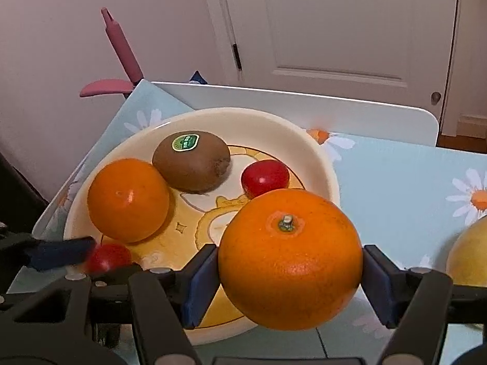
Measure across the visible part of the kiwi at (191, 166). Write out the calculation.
Actual span ≈ 4.6 cm
Edges: (191, 131), (191, 192)
Apparent span = 192 − 131 = 61 px
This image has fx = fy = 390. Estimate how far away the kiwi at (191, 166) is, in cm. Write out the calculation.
Depth = focal length × actual span / apparent span = 390 × 4.6 / 61 = 29.4 cm
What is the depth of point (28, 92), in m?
0.66
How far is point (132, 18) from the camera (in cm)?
93.1
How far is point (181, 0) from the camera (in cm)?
111.9
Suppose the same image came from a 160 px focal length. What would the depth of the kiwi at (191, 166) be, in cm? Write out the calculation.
Depth = focal length × actual span / apparent span = 160 × 4.6 / 61 = 12.1 cm
